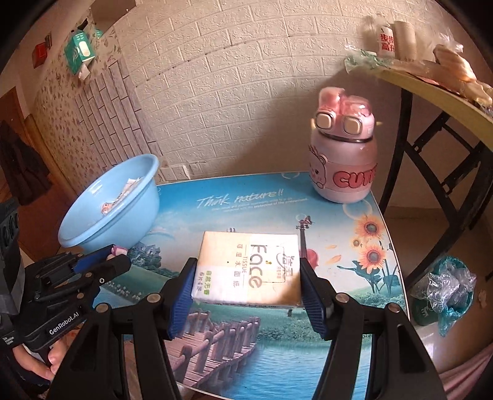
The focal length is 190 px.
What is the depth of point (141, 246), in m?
0.286
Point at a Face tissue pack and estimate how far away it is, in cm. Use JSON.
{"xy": [254, 270], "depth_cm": 10.4}
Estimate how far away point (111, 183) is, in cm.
36.5
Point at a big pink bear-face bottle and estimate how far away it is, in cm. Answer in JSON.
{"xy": [343, 146], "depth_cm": 20.2}
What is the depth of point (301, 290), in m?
0.098
